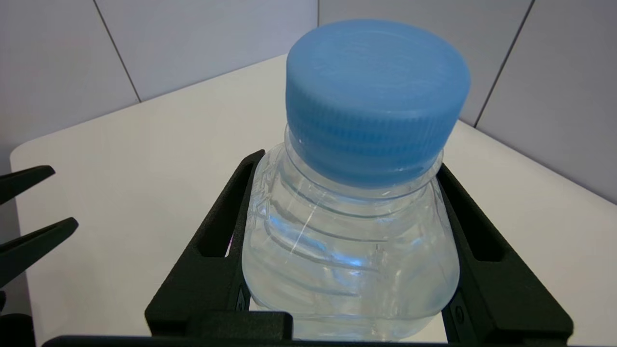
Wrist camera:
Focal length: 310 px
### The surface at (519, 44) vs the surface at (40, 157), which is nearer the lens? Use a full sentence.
For the surface at (519, 44) versus the surface at (40, 157), closer to the camera is the surface at (519, 44).

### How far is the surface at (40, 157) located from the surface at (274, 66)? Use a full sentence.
The surface at (40, 157) and the surface at (274, 66) sit about 0.464 m from each other.

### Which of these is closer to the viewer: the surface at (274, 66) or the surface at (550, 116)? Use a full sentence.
Looking at the surface at (274, 66) and the surface at (550, 116), the camera sits closer to the surface at (550, 116).

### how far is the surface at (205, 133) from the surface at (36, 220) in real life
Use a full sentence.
From the surface at (36, 220) to the surface at (205, 133) it is 0.257 m.

